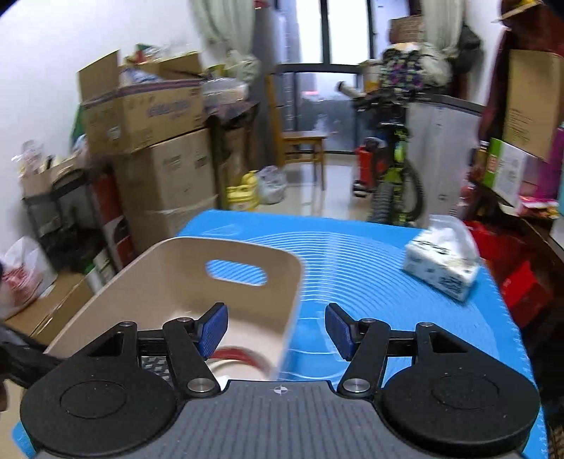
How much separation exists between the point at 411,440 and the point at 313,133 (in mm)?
2165

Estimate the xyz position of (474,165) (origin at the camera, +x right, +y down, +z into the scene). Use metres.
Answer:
(0.941, -0.407, 0.993)

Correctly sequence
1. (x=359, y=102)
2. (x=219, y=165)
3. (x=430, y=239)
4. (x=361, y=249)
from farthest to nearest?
(x=219, y=165)
(x=359, y=102)
(x=361, y=249)
(x=430, y=239)

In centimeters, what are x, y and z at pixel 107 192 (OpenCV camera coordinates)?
(-73.0, -23.7, 91.2)

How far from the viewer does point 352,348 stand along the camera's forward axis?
0.302 feet

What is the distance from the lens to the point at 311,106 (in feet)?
9.145

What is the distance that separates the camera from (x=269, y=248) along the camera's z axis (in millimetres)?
303

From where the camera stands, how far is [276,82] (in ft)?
7.036

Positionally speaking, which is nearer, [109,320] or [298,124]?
[109,320]

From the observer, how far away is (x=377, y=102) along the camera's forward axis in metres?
1.092

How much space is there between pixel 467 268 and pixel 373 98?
1.056 meters

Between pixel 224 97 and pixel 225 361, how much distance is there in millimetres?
1304

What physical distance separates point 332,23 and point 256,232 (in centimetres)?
304.1

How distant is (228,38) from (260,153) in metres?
0.998

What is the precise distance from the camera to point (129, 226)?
1034 millimetres

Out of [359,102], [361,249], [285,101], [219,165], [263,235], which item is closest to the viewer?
[361,249]

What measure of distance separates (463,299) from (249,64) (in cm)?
180.7

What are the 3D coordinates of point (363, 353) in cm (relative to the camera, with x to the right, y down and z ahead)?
(2.5, 3.2, 7.3)

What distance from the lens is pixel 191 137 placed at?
99.1cm

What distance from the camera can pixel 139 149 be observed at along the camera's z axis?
2.471 ft

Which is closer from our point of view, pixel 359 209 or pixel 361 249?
pixel 361 249

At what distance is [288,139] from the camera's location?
1848 millimetres

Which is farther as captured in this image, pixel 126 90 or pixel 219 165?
pixel 219 165
